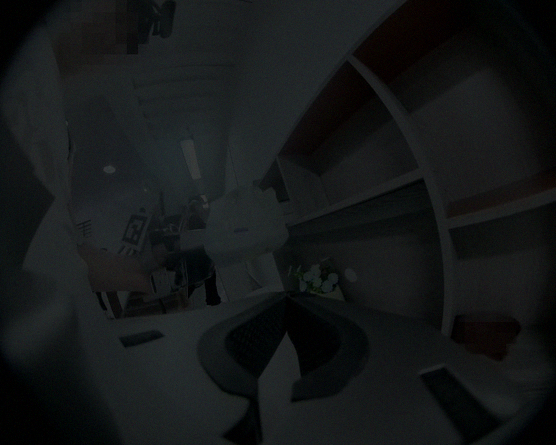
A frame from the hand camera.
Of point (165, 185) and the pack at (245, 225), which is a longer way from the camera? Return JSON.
{"answer": "point (165, 185)"}
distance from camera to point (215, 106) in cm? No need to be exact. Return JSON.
{"answer_cm": 151}
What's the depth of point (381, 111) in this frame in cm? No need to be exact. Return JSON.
{"answer_cm": 21}
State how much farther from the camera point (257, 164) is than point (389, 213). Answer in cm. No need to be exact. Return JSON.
{"answer_cm": 70}
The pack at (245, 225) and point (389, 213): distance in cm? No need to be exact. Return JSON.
{"answer_cm": 30}
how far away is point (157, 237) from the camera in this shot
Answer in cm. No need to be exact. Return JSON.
{"answer_cm": 20}
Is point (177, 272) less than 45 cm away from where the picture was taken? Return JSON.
{"answer": true}
